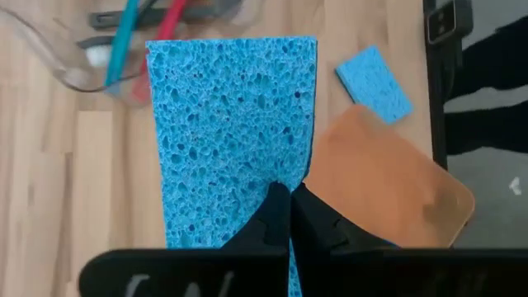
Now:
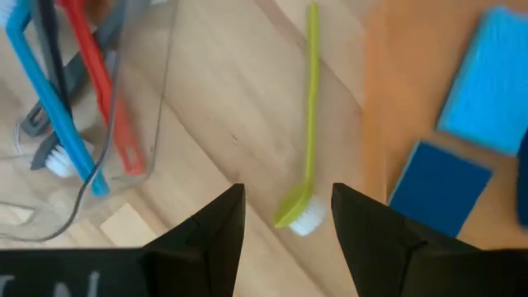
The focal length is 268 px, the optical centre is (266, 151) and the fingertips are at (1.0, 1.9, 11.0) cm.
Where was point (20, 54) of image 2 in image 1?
out of view
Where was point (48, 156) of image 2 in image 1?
[93, 46]
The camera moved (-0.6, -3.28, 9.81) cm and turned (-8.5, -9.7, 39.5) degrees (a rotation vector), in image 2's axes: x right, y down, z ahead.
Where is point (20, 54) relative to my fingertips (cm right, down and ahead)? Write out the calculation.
Match in image 1: out of view, so can't triangulate
Depth ≈ 21.7 cm
Right of the camera ≈ -20.2 cm
Down from the camera ≈ -7.9 cm
Offset = (right, down, depth) − fingertips = (-20.2, -7.9, 21.7) − (1.0, 1.9, 11.0) = (-21.2, -9.8, 10.7) cm
Would the fingertips close on that exact spot? no
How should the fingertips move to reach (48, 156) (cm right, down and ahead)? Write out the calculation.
Match in image 1: (93, 46)
Lens distortion: small
Corrected for the turn = (93, 46) rotated by (8.5, 9.7, -39.5) degrees = (108, 128)
Parallax in x = 108 − 48 = 60 px
Pixels from centre = 108 − 266 = -158 px
Depth = (focal length × move right − pixels from centre × move ahead) ÷ parallax = (268 × (-0.6) − (-158) × 9.81) ÷ 60 = (-160.8 − (-1549.98)) ÷ 60 = 1389.18 ÷ 60 = 23.2 cm
Right of the camera ≈ -19.1 cm
Down from the camera ≈ 0.5 cm
Offset = (right, down, depth) − fingertips = (-19.1, 0.5, 23.2) − (1.0, 1.9, 11.0) = (-20.1, -1.4, 12.2) cm
Would the fingertips close on that exact spot? no
